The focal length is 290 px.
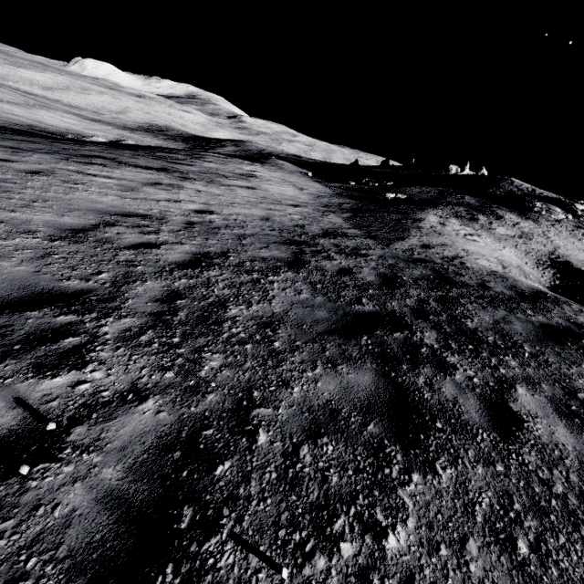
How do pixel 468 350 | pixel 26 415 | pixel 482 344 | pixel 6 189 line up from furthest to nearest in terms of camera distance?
pixel 6 189, pixel 482 344, pixel 468 350, pixel 26 415

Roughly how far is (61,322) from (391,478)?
338cm

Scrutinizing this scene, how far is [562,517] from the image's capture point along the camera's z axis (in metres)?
2.13

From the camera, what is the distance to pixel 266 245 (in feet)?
23.5

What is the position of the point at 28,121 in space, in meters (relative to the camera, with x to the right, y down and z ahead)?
(-35.30, -22.82, 39.16)

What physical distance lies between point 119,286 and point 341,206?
570 inches

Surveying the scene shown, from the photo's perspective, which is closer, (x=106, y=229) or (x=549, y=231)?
(x=106, y=229)

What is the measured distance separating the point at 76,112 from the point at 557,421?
103112mm

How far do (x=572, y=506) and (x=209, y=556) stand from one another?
2683 mm

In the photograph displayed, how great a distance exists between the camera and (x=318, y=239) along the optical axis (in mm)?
8984

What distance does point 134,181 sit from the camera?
9.52 metres

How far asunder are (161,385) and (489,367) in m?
4.05

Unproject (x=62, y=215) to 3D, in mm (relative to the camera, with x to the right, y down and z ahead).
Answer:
(-4406, -1463, 5605)

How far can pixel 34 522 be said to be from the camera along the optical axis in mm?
1555

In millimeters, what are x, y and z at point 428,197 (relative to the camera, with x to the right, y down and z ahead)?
(12074, -8359, 25844)

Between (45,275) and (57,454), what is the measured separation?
9.03 feet

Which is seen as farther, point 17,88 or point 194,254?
point 17,88

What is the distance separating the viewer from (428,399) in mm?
3084

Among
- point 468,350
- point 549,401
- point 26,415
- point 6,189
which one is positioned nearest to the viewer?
point 26,415

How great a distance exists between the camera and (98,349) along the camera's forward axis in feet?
9.12

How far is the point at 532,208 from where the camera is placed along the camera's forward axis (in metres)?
26.0

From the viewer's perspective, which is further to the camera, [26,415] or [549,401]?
[549,401]

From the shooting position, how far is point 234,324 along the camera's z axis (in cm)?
371
